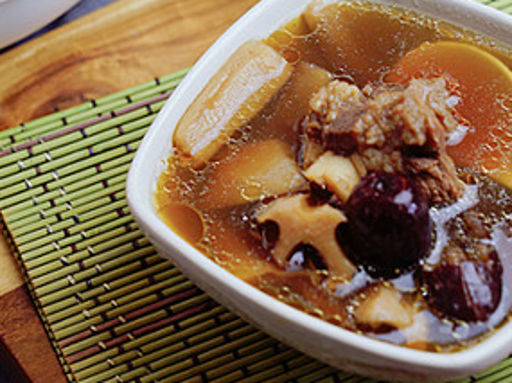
[request] Kindly provide the distance between the shredded beef meat at column 388, row 132 and the soup in bowl at column 372, row 177.
A) 4.7 centimeters
B) 20.3 centimeters
C) 9.8 centimeters
D) 2.3 centimeters
[reply] D
